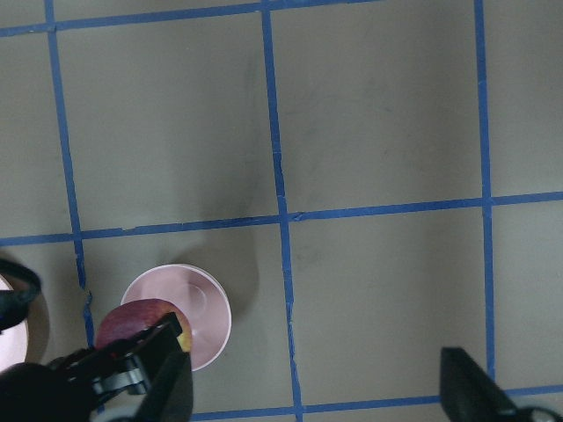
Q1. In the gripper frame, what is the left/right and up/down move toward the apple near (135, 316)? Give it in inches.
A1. 6.0 in left, 2.4 in down

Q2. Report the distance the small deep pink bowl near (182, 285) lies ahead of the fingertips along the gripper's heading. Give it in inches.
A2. 12.6 in

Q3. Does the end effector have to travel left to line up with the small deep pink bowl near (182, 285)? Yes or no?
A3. yes

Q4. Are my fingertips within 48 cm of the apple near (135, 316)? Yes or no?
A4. yes

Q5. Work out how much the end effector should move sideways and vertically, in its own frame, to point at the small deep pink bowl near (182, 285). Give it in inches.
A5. 5.3 in left, 2.5 in down

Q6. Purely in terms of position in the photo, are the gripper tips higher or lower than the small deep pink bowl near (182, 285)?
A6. lower

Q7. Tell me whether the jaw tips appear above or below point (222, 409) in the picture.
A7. above

